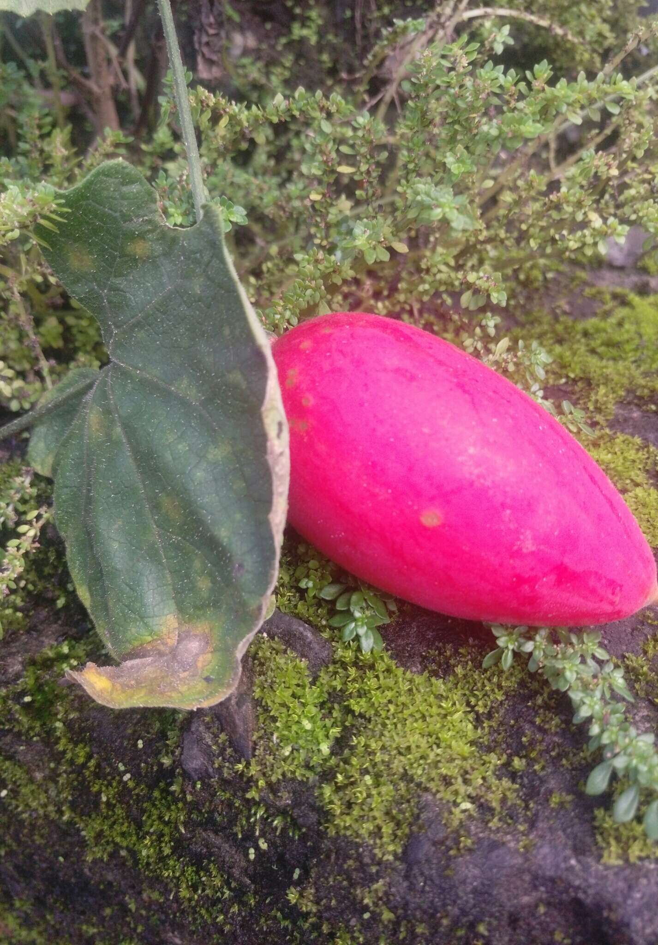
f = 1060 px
Prompt: Give the true size of the green leaf located at (165, 448) along its longest axis.
Response: 6.8 centimetres

Prompt: For a two-finger grasp, how wide is the small green plant located at (359, 613)?
Response: 1.1 centimetres

Prompt: In this picture, how far from the camera is the small green plant located at (359, 613)?
Response: 14.5 centimetres

